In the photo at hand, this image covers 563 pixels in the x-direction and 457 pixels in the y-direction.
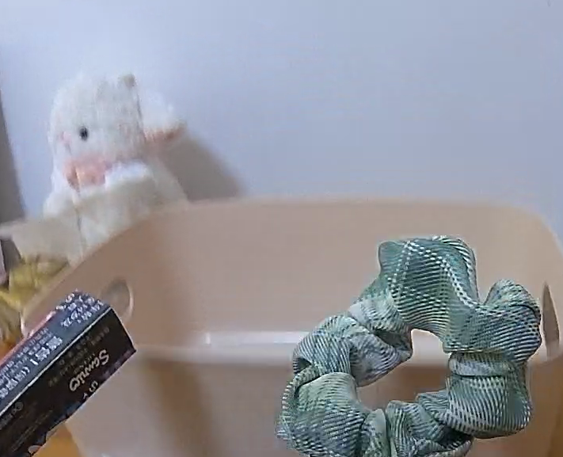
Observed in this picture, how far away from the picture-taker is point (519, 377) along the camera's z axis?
0.428ft

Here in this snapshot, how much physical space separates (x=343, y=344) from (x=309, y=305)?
313 millimetres

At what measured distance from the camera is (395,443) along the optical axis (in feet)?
0.419

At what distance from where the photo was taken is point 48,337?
0.674 feet

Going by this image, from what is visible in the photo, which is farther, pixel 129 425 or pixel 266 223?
pixel 266 223

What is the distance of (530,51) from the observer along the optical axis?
0.512 m

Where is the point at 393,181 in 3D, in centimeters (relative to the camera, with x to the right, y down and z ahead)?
(11.3, -4.9, 59.9)

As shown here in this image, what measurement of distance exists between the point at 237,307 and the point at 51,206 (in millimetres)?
248

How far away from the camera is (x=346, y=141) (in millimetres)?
601

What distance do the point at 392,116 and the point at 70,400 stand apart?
0.451 meters

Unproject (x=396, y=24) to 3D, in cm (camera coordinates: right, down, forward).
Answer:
(10.4, -20.0, 54.3)

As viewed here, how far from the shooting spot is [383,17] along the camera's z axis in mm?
545

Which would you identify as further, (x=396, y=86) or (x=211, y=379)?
(x=396, y=86)

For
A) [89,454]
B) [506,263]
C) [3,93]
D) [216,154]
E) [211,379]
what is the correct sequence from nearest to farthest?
[211,379] < [89,454] < [506,263] < [216,154] < [3,93]

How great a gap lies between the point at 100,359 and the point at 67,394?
1.9 cm

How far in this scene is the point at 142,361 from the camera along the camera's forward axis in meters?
0.268

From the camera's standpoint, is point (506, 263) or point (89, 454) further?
point (506, 263)

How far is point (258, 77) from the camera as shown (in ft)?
1.982

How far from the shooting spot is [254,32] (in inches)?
23.17

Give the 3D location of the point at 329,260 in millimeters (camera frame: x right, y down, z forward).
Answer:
(36, 24, 442)

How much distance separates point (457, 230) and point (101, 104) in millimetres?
362

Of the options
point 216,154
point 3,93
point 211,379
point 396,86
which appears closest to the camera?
point 211,379

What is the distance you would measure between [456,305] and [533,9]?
1.530 ft
